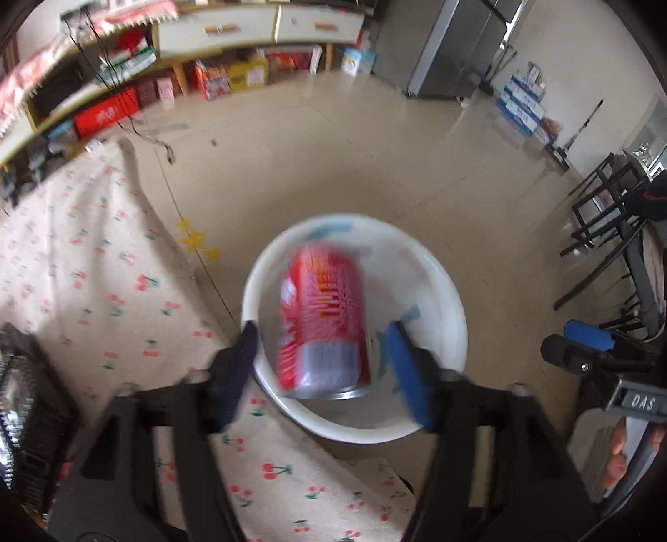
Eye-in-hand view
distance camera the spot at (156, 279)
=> 15.7 centimetres.
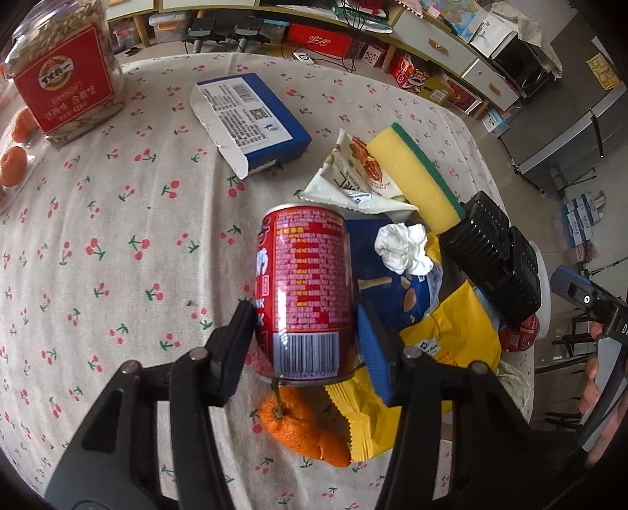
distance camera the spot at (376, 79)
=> 84.5 centimetres.
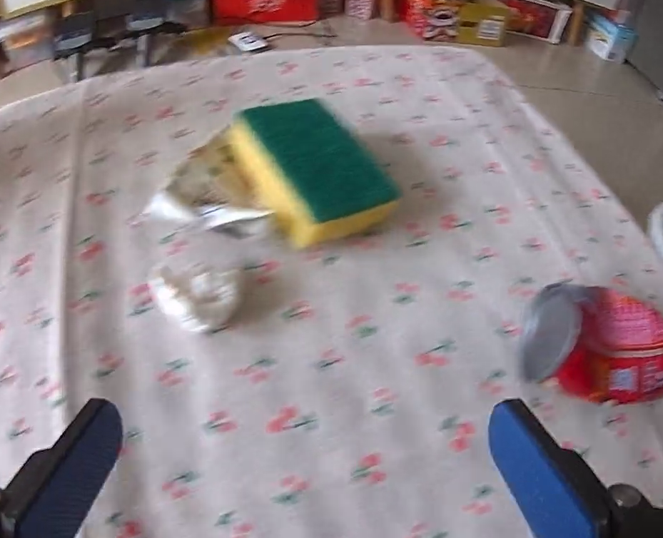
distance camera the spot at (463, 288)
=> 23.4 centimetres.
